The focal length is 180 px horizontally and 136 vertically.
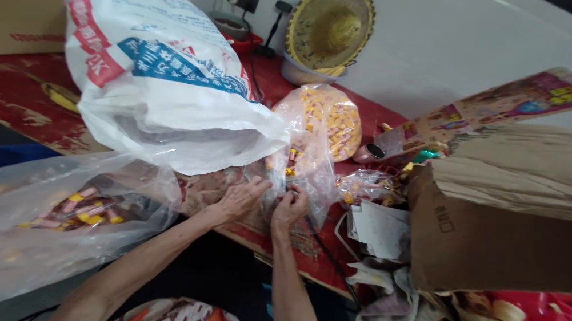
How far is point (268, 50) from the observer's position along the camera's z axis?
3.237ft

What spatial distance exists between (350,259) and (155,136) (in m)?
0.630

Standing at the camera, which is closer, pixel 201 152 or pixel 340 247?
pixel 201 152

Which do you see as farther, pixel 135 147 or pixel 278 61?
pixel 278 61

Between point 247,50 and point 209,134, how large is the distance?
63.5cm

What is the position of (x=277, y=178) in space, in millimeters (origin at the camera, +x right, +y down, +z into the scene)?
(-27, 64, 499)

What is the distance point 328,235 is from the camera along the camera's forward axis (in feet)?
1.660

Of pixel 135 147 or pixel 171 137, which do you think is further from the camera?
pixel 171 137

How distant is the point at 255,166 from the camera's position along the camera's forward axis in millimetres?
507

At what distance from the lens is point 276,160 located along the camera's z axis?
1.747ft

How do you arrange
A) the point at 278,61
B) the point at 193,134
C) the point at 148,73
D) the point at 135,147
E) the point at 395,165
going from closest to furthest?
1. the point at 148,73
2. the point at 135,147
3. the point at 193,134
4. the point at 395,165
5. the point at 278,61

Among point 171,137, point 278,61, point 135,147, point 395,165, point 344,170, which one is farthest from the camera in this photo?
point 278,61

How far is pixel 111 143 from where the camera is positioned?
29.5 centimetres

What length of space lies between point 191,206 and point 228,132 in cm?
30.1

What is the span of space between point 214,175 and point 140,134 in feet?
0.728

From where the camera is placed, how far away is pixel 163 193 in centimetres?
33.5

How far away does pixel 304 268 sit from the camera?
439mm

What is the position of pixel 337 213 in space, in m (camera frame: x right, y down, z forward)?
(0.139, 0.203, 0.572)

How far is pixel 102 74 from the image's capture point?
0.252 metres

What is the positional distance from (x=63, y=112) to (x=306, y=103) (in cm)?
72.5

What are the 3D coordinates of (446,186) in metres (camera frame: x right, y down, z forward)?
(0.171, 0.038, 0.243)

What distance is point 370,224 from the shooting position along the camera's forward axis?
0.517 m

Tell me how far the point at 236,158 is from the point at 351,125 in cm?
45.7
